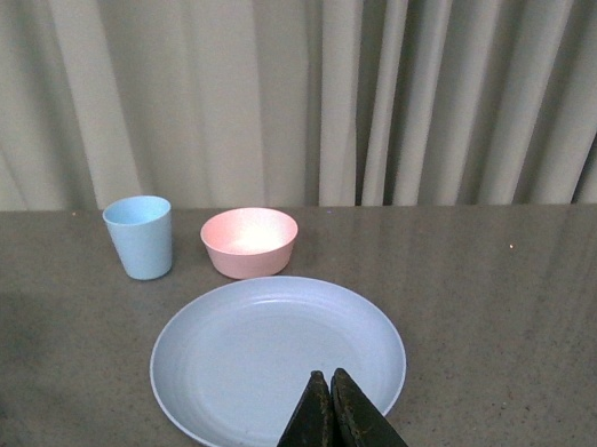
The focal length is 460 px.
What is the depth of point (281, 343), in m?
0.441
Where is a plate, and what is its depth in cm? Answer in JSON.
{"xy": [236, 357], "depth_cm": 42.7}
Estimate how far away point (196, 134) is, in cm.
67.8
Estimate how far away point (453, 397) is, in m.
0.395
